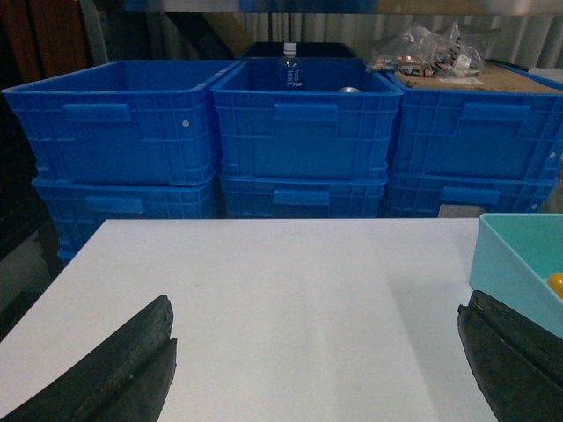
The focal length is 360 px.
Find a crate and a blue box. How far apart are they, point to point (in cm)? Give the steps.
Crate: at (134, 122), depth ≈ 55.7 cm
Blue box: at (458, 134), depth ≈ 63.4 cm
Gap across the image ≈ 54.6 cm
Depth gap = 63.4 − 55.7 = 7.7 cm
Total distance = √(gap across the image² + depth gap²) = √(54.6² + 7.7²) = 55.1 cm
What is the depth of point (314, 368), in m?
0.366
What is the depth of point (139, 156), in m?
0.591
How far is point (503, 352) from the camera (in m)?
0.085
